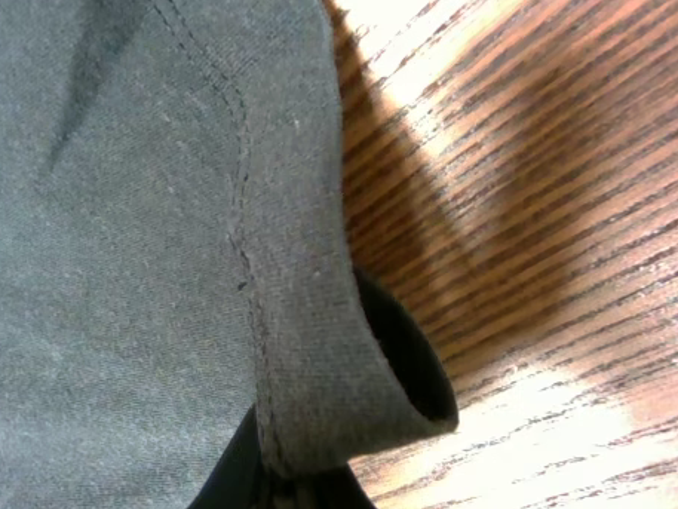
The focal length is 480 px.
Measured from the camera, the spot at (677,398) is 83 millimetres away.
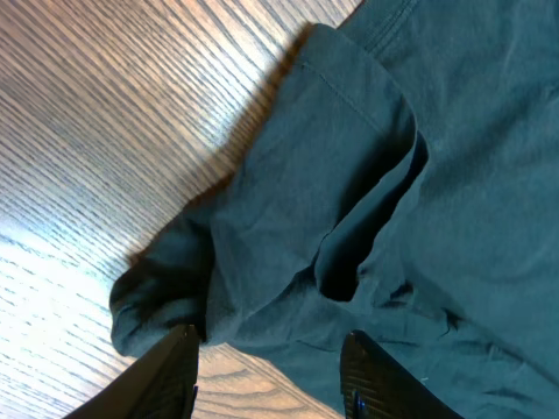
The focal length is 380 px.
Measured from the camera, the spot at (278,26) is 188 millimetres away.
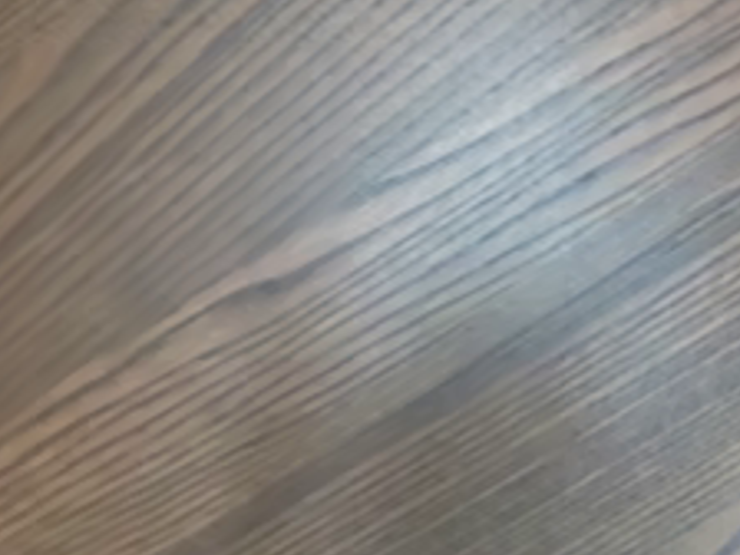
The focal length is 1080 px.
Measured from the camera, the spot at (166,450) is 395 millimetres away.
